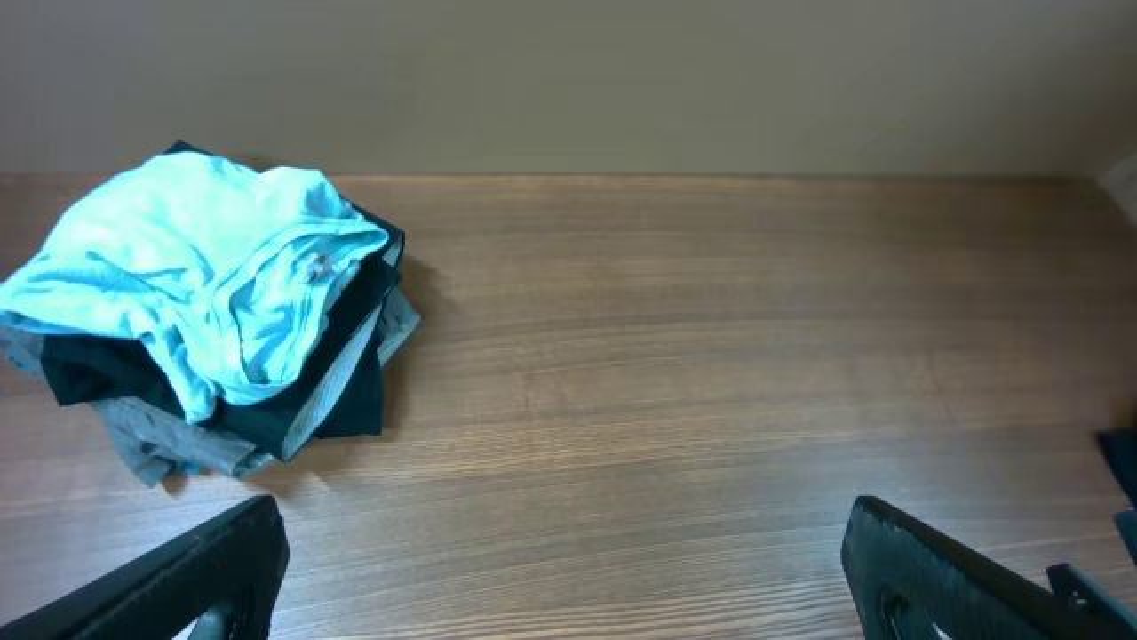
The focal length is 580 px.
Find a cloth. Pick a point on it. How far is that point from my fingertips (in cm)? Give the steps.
Where the fingertips would meet: pixel (563, 525), depth ~ 9.5 cm
Cloth: pixel (196, 264), depth ~ 42.2 cm
Ahead = object depth - fingertip depth = 42.2 - 9.5 = 32.7 cm
Right of the fingertips ~ -27.4 cm
Down from the fingertips ~ -7.6 cm
Straight-line distance = sqrt(ahead**2 + right**2 + down**2) = sqrt(32.7**2 + (-27.4)**2 + (-7.6)**2) = 43.3 cm
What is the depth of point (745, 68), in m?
0.632
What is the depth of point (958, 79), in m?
0.683
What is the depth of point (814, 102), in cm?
68.7
